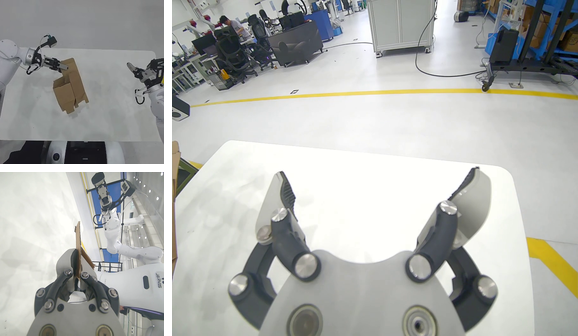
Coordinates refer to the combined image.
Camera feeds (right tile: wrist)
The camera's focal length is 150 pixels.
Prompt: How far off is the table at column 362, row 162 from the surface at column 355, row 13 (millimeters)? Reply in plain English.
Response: The surface at column 355, row 13 and the table at column 362, row 162 sit about 7779 mm from each other.

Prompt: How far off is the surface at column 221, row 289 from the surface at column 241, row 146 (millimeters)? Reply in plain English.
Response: The surface at column 241, row 146 and the surface at column 221, row 289 sit about 491 mm from each other.

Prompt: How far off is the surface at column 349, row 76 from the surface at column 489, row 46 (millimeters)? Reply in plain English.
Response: The surface at column 489, row 46 and the surface at column 349, row 76 sit about 2057 mm from each other.

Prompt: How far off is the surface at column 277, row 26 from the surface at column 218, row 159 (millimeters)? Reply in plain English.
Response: The surface at column 218, row 159 and the surface at column 277, row 26 sit about 3685 mm from each other.

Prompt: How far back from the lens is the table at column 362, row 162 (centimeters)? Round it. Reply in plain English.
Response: The distance between the lens and the table at column 362, row 162 is 42 cm.

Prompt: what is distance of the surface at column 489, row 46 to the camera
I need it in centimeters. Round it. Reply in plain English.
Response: From the lens, the surface at column 489, row 46 is about 191 cm away.

